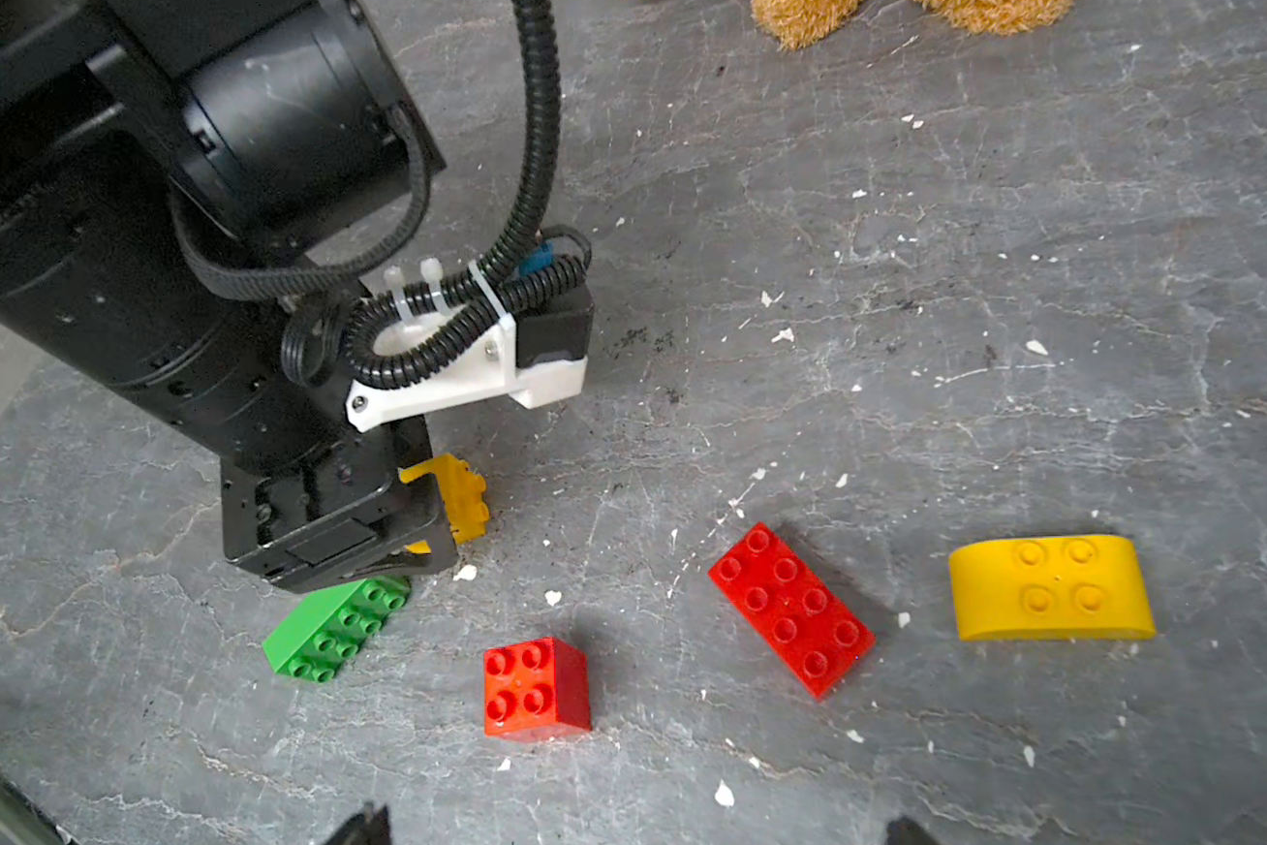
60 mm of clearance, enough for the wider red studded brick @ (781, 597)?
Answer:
Yes.
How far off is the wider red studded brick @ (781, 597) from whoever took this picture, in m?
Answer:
About 0.265 m.
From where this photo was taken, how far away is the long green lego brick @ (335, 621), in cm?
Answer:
About 31.6 cm.
